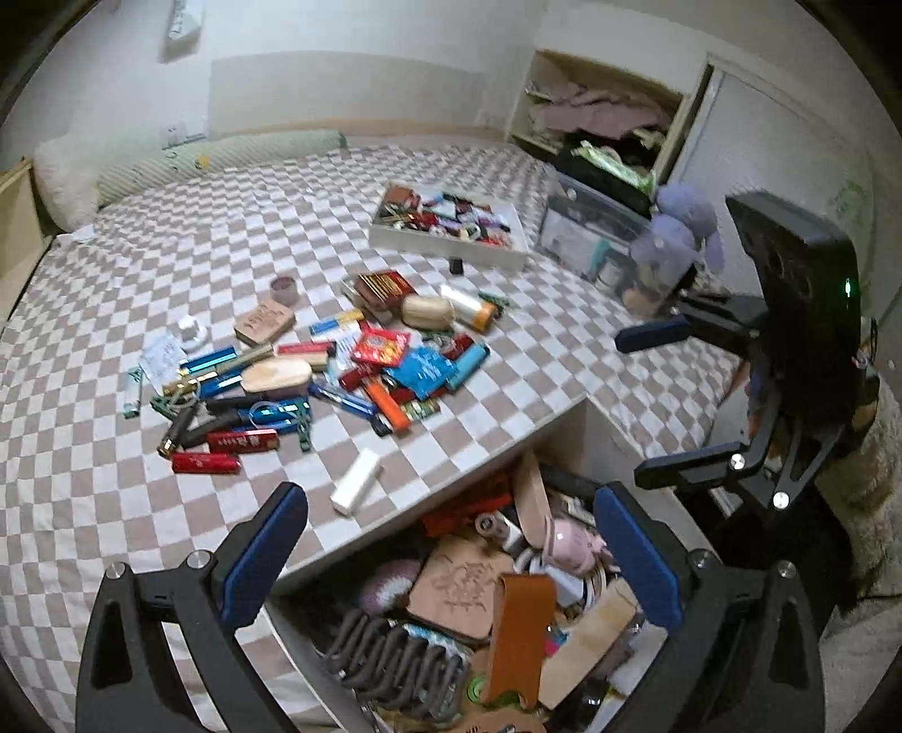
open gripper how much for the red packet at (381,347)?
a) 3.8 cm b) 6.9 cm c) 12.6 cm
b

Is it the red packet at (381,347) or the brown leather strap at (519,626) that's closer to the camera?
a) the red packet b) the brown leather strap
b

